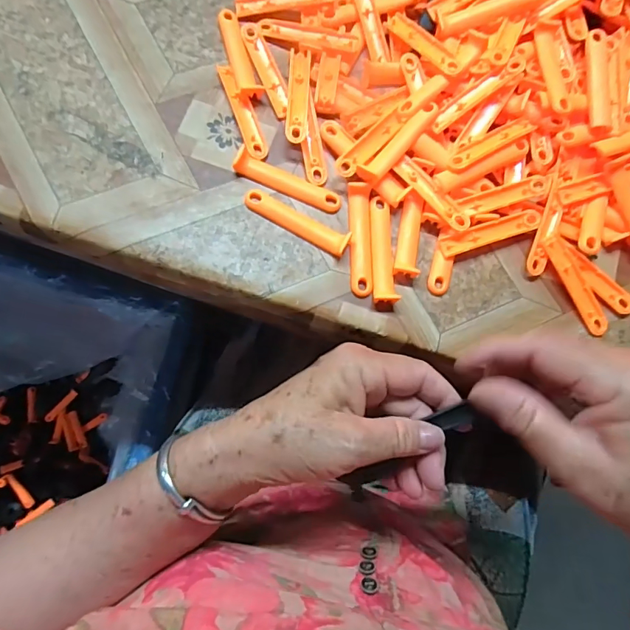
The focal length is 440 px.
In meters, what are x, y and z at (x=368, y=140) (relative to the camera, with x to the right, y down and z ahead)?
(0.037, -0.121, 0.301)

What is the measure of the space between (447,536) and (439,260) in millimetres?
263

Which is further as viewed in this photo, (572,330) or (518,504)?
(518,504)

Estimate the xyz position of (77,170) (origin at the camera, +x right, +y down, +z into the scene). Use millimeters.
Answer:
(-158, -96, 289)

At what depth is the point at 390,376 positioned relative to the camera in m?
0.246

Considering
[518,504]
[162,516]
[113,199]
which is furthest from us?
[518,504]

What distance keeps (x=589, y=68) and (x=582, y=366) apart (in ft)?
0.786

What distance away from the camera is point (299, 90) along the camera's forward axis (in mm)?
306

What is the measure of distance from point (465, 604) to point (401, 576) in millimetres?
53

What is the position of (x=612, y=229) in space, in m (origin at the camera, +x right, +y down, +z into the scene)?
(0.214, -0.062, 0.313)

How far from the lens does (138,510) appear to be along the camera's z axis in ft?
0.750

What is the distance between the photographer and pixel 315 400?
22.7cm

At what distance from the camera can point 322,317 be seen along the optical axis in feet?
0.948

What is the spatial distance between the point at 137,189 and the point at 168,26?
0.131m

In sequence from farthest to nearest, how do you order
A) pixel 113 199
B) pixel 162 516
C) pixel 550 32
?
pixel 550 32 → pixel 113 199 → pixel 162 516

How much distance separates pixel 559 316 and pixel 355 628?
0.233 metres

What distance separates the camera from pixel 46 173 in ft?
0.937

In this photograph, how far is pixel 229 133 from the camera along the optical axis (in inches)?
12.05

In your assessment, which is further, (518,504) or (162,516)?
(518,504)

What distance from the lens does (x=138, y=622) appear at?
20.2cm

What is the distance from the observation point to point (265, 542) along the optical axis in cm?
29.6

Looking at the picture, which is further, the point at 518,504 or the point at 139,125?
the point at 518,504

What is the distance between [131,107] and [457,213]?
0.775ft
